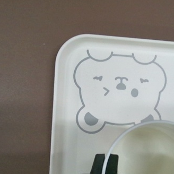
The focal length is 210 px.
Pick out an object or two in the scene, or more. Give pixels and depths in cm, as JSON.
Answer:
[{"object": "bear drawing", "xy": [120, 91], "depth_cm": 22.3}]

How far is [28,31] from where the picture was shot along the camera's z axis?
0.770ft

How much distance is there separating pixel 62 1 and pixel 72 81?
9.0 centimetres

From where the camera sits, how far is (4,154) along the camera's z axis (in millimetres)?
223

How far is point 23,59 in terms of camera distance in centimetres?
23.2

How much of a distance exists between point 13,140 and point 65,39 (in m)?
0.119

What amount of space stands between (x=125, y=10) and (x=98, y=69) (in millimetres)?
76

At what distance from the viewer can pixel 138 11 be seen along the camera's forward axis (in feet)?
0.768

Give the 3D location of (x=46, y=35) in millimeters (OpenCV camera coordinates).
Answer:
(-43, -56, 234)

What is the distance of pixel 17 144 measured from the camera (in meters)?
0.224

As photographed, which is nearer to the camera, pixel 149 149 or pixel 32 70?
pixel 149 149

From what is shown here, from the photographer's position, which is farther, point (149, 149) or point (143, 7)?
point (143, 7)

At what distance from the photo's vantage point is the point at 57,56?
219 millimetres

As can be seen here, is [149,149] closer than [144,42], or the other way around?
[149,149]

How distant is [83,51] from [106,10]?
0.056 m

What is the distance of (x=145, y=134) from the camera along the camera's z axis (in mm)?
201

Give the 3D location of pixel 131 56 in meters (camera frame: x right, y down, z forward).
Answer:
(0.050, -0.034, 0.226)

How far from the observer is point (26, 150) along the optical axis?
8.78 inches
